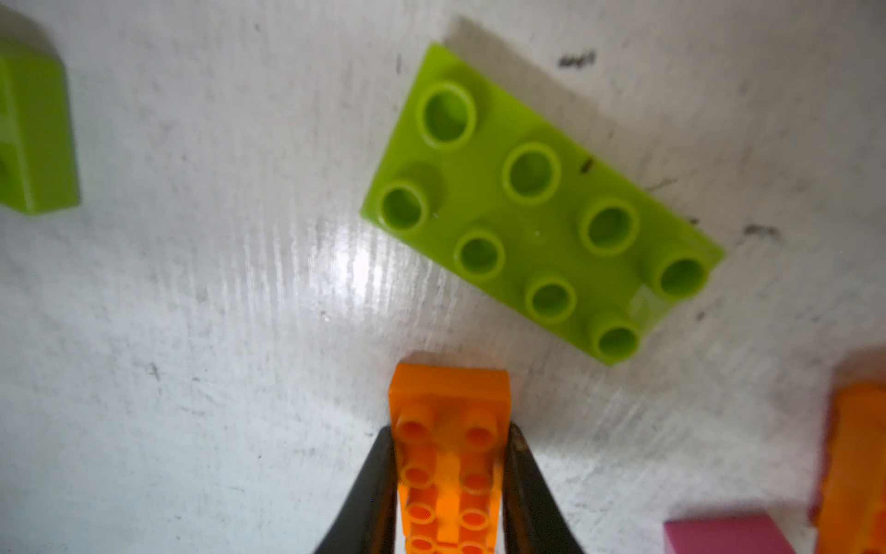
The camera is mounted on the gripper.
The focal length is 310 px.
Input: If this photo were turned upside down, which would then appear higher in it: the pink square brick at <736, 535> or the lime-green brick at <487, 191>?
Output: the pink square brick
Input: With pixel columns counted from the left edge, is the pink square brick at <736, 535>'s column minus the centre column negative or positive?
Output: positive
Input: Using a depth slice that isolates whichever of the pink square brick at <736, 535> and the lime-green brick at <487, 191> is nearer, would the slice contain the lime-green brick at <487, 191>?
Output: yes
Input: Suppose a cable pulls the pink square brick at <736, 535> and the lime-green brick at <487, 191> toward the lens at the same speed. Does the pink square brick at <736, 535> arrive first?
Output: no
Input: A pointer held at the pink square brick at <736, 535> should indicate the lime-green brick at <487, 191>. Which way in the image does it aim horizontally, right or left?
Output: left
